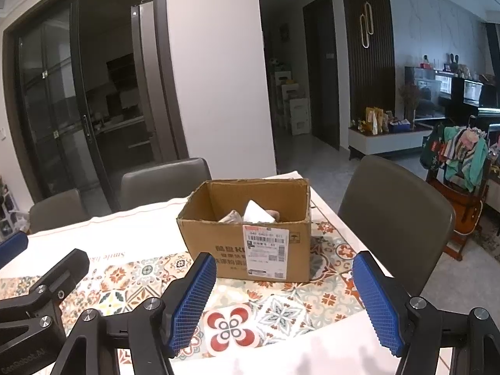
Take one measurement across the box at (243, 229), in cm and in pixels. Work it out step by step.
True size: about 20.1 cm
Edge pixels: (243, 179), (243, 279)
Size in the image = 279 - 179 = 100 px
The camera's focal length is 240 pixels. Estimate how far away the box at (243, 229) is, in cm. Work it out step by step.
Depth = focal length * true size / size in the image = 240 * 20.1 / 100 = 48.2 cm
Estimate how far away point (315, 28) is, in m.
2.773
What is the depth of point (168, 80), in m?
1.234
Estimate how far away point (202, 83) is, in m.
1.305
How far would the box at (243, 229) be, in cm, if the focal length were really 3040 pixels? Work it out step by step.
Depth = focal length * true size / size in the image = 3040 * 20.1 / 100 = 611.0 cm
